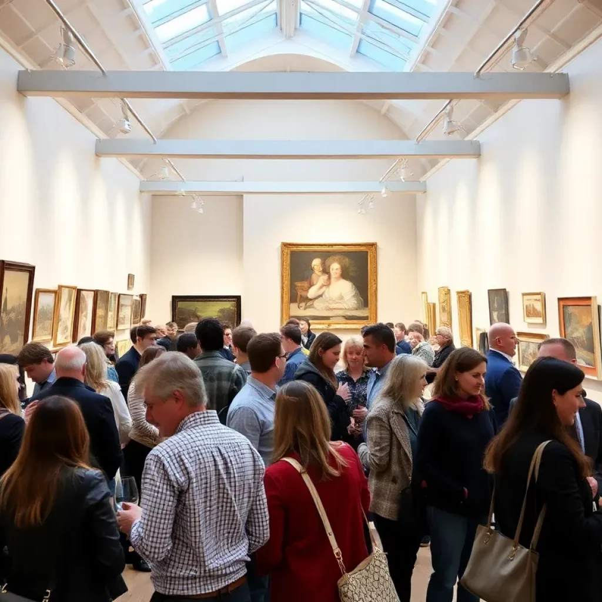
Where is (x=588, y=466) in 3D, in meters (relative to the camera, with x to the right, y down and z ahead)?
(1.39, 0.80, 2.79)

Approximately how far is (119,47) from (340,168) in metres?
9.05

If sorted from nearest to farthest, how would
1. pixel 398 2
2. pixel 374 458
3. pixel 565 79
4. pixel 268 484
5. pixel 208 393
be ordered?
pixel 268 484 < pixel 374 458 < pixel 208 393 < pixel 565 79 < pixel 398 2

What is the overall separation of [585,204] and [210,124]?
534 inches

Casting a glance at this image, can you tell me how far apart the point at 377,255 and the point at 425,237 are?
1.76 meters

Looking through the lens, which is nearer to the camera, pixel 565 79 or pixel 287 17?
pixel 565 79

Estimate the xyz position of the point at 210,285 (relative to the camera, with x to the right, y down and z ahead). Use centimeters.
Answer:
(-310, -53, 1966)

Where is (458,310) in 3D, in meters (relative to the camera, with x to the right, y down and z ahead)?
(3.91, 0.23, 14.34)

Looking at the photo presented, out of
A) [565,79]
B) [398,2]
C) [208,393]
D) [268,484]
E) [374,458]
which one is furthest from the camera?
[398,2]

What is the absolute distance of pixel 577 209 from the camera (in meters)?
8.58

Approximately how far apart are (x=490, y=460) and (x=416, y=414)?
4.01 feet

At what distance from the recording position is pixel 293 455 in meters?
2.78

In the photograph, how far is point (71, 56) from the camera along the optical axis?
6.99 metres

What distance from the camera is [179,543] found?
243 cm

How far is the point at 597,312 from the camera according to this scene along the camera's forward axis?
782cm

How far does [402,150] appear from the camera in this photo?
13273 millimetres

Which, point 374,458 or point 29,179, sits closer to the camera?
point 374,458

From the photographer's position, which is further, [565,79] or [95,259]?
[95,259]

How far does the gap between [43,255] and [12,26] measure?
364cm

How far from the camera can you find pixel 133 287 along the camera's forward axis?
17.1 m

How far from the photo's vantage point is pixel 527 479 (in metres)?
2.74

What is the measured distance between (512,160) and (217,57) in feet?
32.3

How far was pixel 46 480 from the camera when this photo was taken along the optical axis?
264cm
